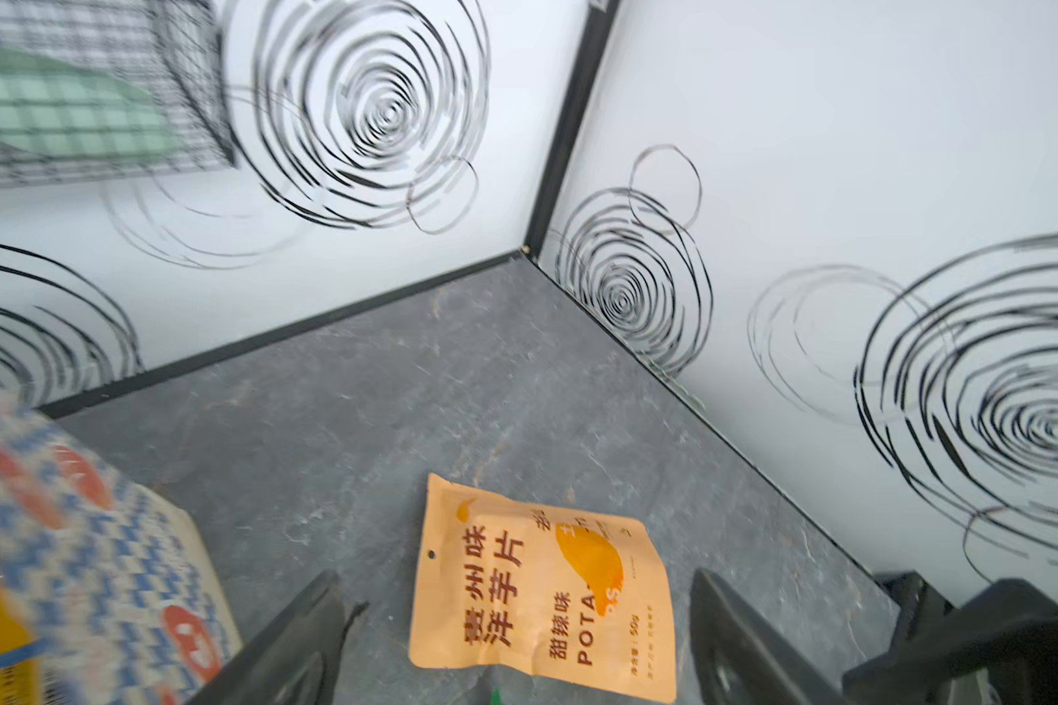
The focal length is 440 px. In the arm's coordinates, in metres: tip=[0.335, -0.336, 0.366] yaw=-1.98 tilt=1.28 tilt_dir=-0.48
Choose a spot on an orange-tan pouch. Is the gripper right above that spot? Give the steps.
Orange-tan pouch: pixel (542, 592)
Spot straight below the gripper: below the picture
Error right in the picture: about 0.106 m
Error up in the picture: about 0.110 m
Picture right, in the arm's axes = (cos(yaw), sin(yaw)) = (cos(-1.98), sin(-1.98)) = (-0.398, -0.917)
Picture up, in the arm's axes = (-sin(yaw), cos(yaw)) = (0.917, -0.398)
Move = error right * picture right + error up * picture up = 0.106 * (-0.398, -0.917) + 0.110 * (0.917, -0.398) = (0.059, -0.141) m
Goal = tip + move = (0.335, -0.336) + (0.059, -0.141) = (0.394, -0.477) m
Length of the move = sqrt(0.059^2 + (-0.141)^2) = 0.153 m
Lined up (within 0.02 m)? 0.153 >= 0.02, so no
